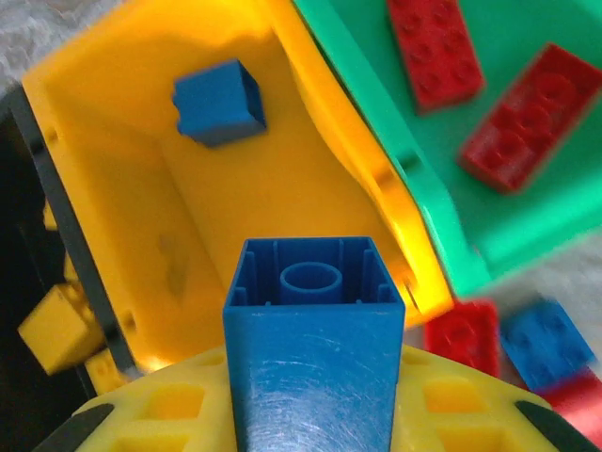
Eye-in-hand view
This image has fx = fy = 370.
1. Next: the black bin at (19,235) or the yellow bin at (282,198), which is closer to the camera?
yellow bin
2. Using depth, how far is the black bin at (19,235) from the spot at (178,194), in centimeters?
12.8
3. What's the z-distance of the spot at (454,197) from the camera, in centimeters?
19.2
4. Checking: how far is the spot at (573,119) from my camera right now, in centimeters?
16.1
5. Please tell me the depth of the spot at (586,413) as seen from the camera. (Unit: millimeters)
153
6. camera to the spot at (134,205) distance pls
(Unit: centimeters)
17.8
